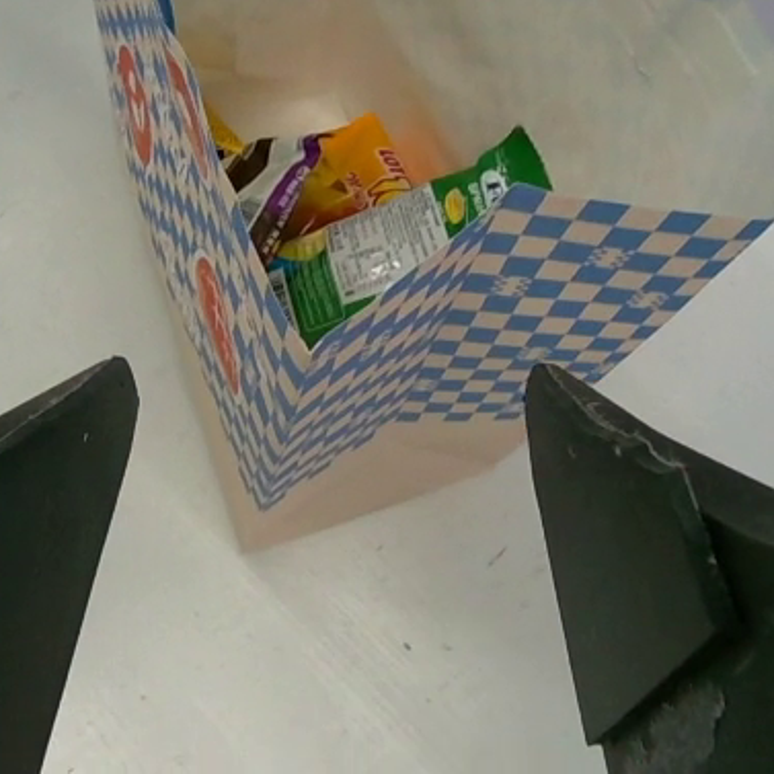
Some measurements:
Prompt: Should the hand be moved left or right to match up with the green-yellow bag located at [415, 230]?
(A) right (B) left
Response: (A) right

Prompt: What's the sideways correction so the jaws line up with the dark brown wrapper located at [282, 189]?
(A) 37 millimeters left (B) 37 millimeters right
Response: (A) 37 millimeters left

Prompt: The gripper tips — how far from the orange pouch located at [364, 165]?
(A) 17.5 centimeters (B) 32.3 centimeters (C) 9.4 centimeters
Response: (B) 32.3 centimeters

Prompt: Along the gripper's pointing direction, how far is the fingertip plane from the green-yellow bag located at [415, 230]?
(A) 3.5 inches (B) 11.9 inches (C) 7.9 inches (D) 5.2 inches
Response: (C) 7.9 inches

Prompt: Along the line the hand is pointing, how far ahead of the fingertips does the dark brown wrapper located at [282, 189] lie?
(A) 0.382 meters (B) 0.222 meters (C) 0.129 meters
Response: (B) 0.222 meters

